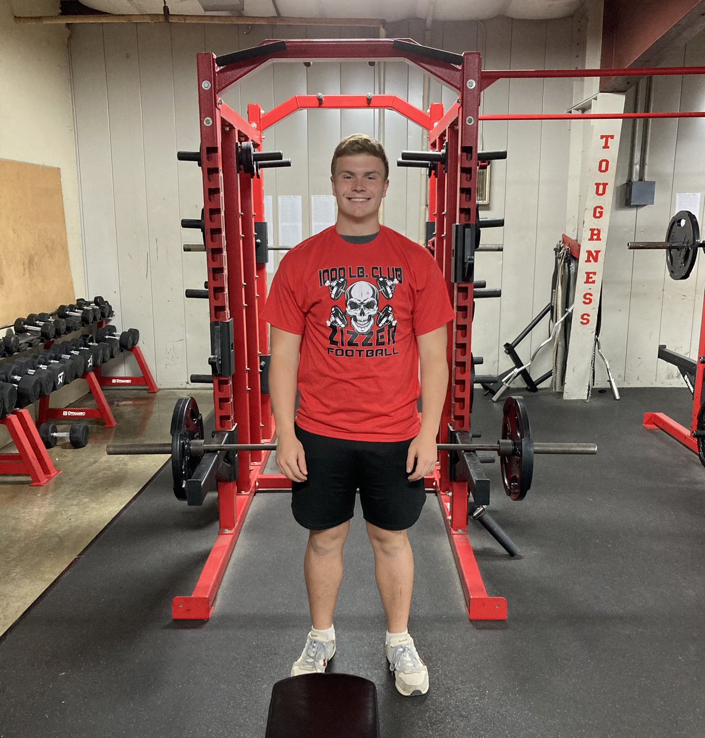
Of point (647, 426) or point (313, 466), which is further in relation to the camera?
point (647, 426)

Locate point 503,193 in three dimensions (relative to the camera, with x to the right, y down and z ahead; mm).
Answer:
(1004, -1170, 4129)

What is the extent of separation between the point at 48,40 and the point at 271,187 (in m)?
1.55

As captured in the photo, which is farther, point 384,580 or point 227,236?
point 227,236

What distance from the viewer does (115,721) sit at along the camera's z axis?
4.57 ft

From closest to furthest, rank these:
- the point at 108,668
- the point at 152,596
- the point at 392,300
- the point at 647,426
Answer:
the point at 392,300, the point at 108,668, the point at 152,596, the point at 647,426

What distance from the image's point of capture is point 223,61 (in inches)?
70.7

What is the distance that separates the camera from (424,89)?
157 inches

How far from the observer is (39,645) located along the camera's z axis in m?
1.66

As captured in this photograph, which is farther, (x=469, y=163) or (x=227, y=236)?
(x=227, y=236)

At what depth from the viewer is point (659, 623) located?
68.7 inches

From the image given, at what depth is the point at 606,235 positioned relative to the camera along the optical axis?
386 centimetres

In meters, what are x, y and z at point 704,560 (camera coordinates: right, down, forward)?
(1.19, 0.65, 2.09)

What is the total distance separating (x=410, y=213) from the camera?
4.16 m

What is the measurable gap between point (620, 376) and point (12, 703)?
157 inches

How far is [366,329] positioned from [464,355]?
2.52 feet

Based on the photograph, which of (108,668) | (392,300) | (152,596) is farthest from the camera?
(152,596)

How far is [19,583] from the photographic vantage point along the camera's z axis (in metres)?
1.98

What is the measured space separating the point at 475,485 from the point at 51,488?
1990 millimetres

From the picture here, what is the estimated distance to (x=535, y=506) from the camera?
2527mm

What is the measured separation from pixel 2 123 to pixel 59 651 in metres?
2.84

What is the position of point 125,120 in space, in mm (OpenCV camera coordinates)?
(-1483, -1617, 4039)

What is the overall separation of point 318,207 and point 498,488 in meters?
2.33
